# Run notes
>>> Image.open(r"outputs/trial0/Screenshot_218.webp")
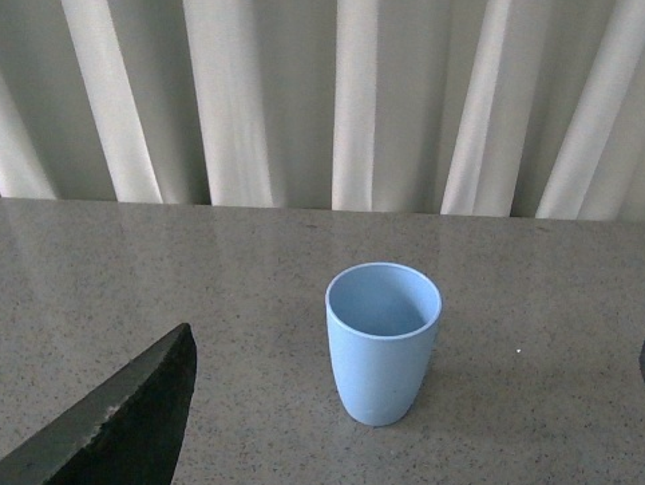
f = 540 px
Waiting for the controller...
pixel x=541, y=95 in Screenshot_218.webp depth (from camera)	57.4 cm
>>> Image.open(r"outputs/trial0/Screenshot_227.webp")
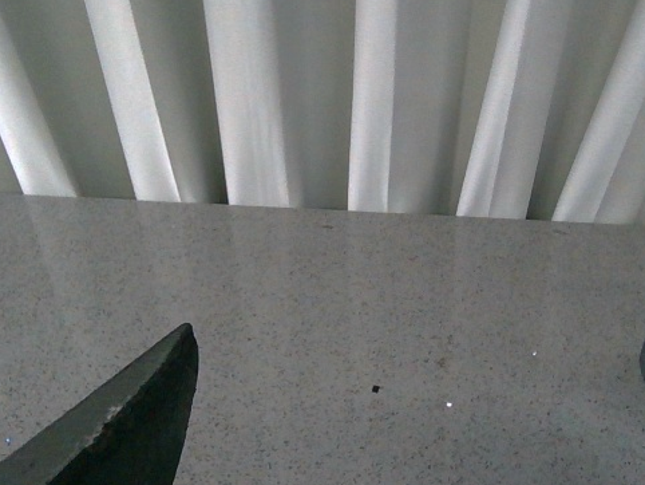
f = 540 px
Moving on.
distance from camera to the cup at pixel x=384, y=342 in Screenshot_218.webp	32.8 cm
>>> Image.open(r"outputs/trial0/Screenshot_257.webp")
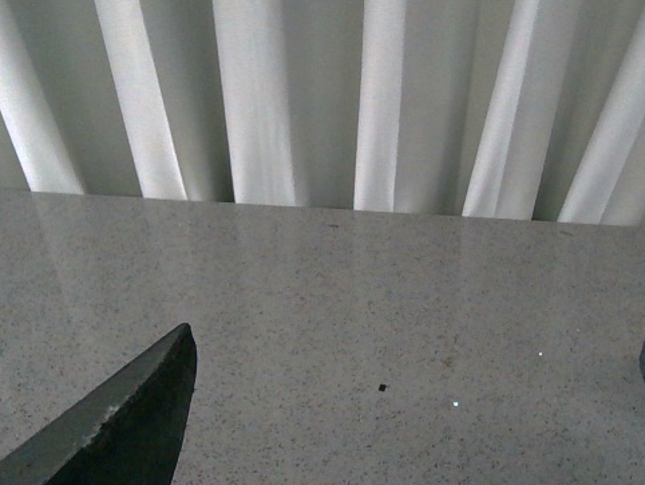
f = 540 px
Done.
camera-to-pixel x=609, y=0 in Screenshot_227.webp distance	51.2 cm
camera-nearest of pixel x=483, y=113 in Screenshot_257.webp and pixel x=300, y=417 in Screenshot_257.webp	Pixel x=300, y=417 in Screenshot_257.webp
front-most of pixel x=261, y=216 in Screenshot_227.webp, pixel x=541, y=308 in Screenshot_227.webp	Pixel x=541, y=308 in Screenshot_227.webp
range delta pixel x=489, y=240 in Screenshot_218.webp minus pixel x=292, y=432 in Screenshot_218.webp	21.4 cm
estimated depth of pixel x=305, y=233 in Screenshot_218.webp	63.0 cm
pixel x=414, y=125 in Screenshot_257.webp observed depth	60.5 cm
